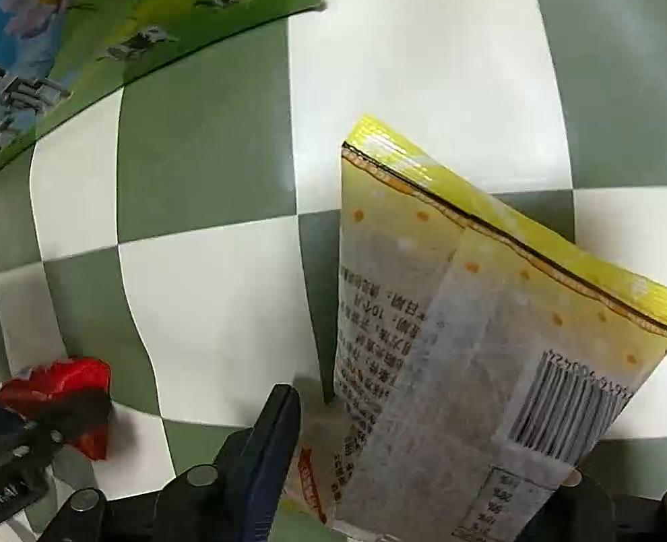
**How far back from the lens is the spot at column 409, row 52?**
The camera is 103 millimetres from the spot at column 409, row 52.

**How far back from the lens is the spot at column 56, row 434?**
The camera is 127 millimetres from the spot at column 56, row 434.

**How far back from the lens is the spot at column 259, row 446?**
The camera is 86 millimetres from the spot at column 259, row 446.

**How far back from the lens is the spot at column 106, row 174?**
The camera is 145 millimetres from the spot at column 106, row 174.

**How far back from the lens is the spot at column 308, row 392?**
The camera is 123 millimetres from the spot at column 308, row 392.

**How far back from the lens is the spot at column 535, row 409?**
The camera is 62 millimetres from the spot at column 535, row 409.

